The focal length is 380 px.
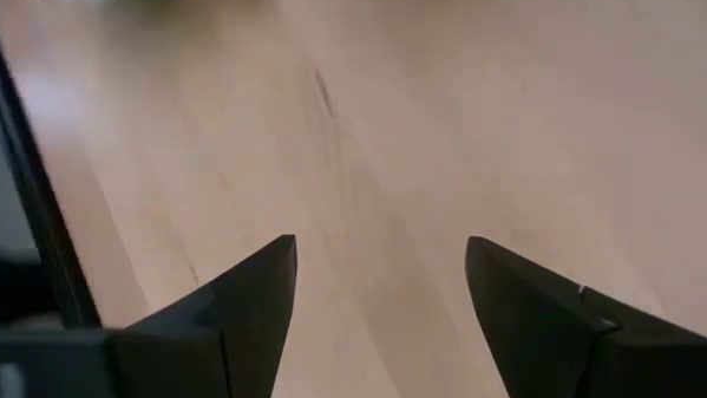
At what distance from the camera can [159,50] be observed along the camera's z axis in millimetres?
292

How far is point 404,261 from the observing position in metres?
0.228

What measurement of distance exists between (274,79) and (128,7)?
0.504 feet

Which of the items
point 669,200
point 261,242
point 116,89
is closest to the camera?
point 669,200

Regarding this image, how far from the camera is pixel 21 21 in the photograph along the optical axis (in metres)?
0.340

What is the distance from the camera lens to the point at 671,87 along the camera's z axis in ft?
0.659

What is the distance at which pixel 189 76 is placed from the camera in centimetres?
28.2

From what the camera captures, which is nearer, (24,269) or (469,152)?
(469,152)

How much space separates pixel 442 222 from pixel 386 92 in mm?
87

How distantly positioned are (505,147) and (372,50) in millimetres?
102

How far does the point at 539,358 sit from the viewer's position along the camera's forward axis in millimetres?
76

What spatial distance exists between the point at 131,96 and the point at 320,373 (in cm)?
25.0

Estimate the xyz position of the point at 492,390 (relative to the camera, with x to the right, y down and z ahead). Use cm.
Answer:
(7.6, 10.4, 20.9)

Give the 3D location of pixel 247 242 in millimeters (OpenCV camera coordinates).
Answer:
(-71, 29, 256)

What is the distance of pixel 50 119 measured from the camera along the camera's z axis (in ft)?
1.056

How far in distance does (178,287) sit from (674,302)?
29.5 cm

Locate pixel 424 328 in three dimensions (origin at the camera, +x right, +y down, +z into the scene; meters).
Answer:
(0.041, 0.075, 0.222)

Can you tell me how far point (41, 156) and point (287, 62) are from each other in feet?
0.777

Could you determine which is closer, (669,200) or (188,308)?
(188,308)

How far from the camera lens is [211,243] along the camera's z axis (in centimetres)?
26.4

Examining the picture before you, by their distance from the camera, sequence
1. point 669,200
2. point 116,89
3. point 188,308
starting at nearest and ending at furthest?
point 188,308 → point 669,200 → point 116,89

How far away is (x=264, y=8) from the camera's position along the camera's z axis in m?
0.268

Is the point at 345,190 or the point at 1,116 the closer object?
the point at 345,190
